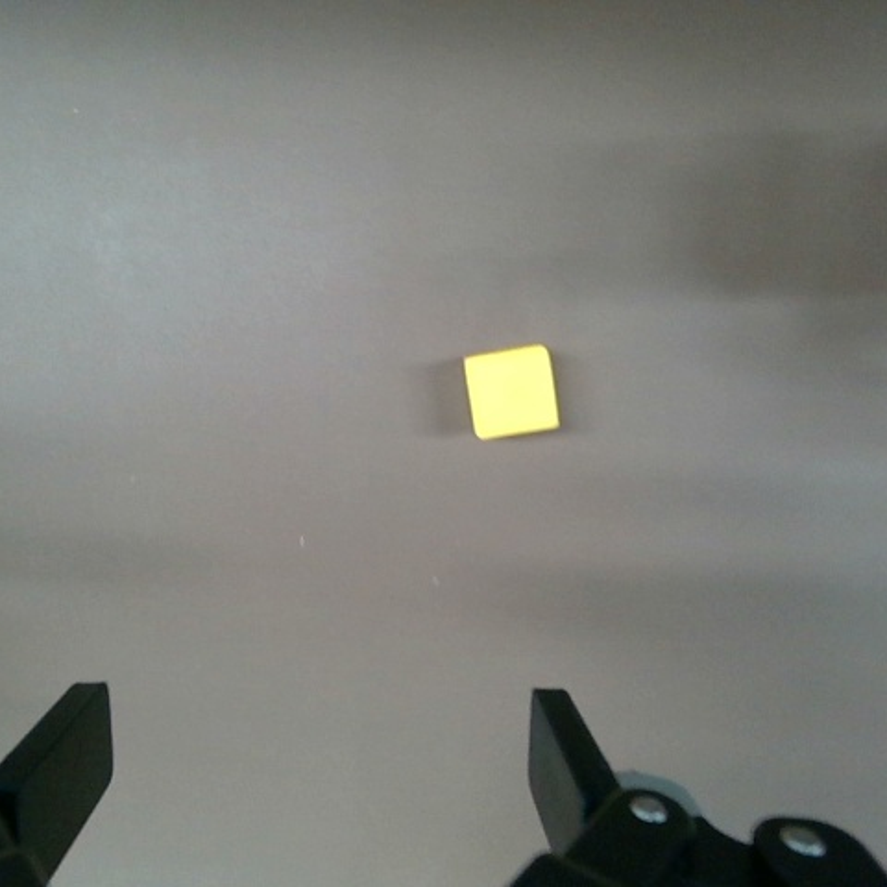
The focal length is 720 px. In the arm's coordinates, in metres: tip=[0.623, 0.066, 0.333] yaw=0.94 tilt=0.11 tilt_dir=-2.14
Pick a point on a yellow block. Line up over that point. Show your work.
Yellow block: at (510, 383)
Going straight down, the gripper lands at: (409, 472)
Error right in the picture ~ 0.064 m
Error up in the picture ~ 0.063 m
Picture right, in the arm's axes = (cos(yaw), sin(yaw)) = (cos(0.94), sin(0.94)) = (0.590, 0.808)
Picture up, in the arm's axes = (-sin(yaw), cos(yaw)) = (-0.808, 0.590)
Move = error right * picture right + error up * picture up = 0.064 * (0.590, 0.808) + 0.063 * (-0.808, 0.590) = (-0.013, 0.089) m
Goal = tip + move = (0.623, 0.066) + (-0.013, 0.089) = (0.610, 0.155) m
Length of the move = sqrt((-0.013)**2 + 0.089**2) = 0.090 m
Lined up before moving (within 0.02 m)? 0.090 >= 0.02, so no
